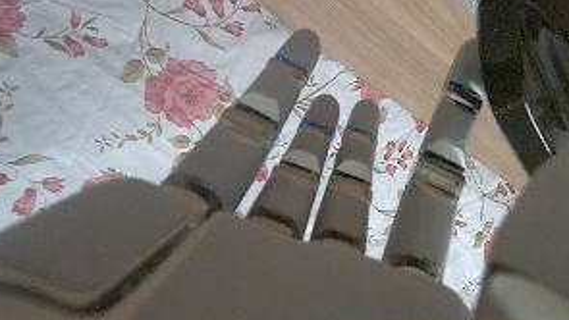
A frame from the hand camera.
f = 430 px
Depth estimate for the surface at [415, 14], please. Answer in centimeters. 43.3
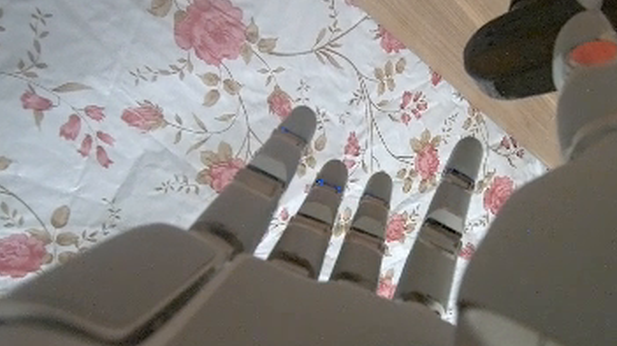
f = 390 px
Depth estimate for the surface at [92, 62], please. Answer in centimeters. 50.3
